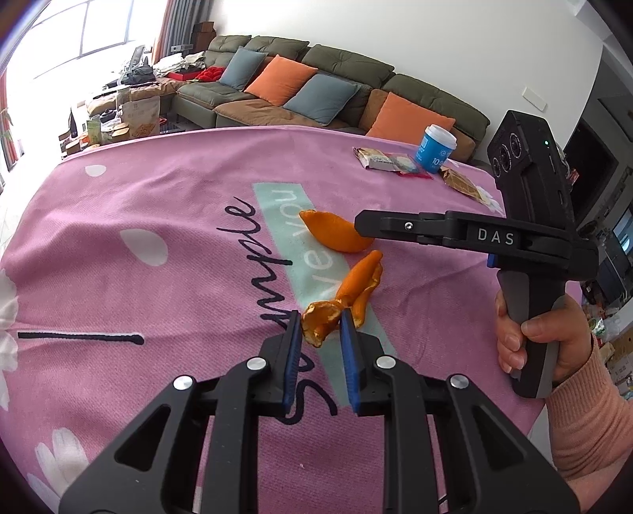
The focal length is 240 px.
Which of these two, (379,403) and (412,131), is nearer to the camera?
(379,403)

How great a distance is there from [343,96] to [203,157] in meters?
1.224

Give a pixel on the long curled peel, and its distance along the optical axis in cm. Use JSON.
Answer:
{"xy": [348, 297], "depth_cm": 13.5}

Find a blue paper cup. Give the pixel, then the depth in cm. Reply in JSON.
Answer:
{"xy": [435, 148], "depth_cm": 32.1}

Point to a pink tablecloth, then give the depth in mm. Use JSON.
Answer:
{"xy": [158, 206], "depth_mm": 152}

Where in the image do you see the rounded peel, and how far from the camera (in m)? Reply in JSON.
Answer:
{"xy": [334, 233], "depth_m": 0.175}

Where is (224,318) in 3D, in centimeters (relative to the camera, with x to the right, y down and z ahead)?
(-5.2, 3.5, 12.0)

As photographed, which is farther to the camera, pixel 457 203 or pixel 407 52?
pixel 407 52

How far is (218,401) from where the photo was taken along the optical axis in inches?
2.15

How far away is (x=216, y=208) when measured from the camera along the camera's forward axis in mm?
172

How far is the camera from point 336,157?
27.5cm

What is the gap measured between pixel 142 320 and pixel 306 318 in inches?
3.58

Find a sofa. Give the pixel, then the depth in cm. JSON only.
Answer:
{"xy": [349, 63], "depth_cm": 115.6}

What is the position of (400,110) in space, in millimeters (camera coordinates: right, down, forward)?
(401, -723, 1029)

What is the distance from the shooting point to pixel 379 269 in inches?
6.19

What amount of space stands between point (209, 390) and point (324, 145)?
0.287 metres

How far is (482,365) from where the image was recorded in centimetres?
14.6

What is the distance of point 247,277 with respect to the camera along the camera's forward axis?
0.470 ft

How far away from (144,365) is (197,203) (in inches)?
4.88

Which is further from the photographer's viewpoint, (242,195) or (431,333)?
(242,195)

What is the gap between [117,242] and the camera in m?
0.117

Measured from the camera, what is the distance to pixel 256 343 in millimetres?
117
